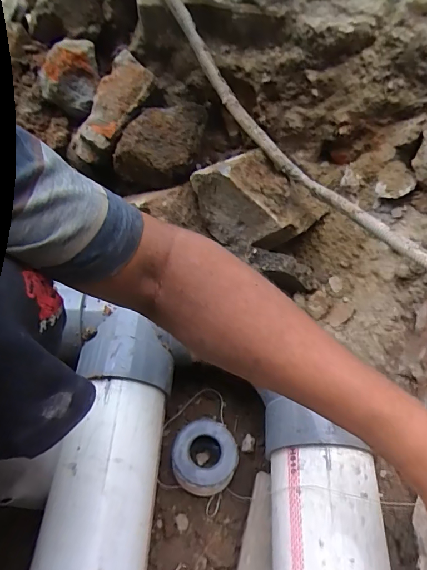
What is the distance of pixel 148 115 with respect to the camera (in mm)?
632

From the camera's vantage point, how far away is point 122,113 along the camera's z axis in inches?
24.82

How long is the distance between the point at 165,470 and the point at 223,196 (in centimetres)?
39.8

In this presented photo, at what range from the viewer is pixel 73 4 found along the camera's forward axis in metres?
0.636

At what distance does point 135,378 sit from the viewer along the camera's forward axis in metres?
0.484

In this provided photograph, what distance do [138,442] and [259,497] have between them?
0.174 meters

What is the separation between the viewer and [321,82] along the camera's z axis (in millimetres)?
592

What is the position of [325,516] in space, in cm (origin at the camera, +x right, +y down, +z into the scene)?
(10.6, 21.9, 38.5)

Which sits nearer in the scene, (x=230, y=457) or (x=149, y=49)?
(x=230, y=457)

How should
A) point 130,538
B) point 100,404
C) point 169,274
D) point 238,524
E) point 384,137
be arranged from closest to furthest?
1. point 169,274
2. point 130,538
3. point 100,404
4. point 238,524
5. point 384,137

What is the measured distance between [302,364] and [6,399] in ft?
0.615

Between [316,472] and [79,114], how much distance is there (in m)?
0.611

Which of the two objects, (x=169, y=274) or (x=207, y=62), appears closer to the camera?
(x=169, y=274)

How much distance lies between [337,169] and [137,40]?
0.388m

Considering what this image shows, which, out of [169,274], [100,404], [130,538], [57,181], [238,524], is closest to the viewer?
[57,181]

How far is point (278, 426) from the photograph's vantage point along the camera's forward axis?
0.459 metres

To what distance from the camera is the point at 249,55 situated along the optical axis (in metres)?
0.606

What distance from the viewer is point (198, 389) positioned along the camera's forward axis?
624 millimetres

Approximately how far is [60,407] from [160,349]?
270mm

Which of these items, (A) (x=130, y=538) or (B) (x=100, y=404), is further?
(B) (x=100, y=404)

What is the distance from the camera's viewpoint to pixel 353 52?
1.854ft

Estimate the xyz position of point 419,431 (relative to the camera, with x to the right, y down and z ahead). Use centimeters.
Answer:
(12.7, 9.0, 25.2)

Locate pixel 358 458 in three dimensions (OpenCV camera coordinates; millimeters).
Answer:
(151, 179, 422)
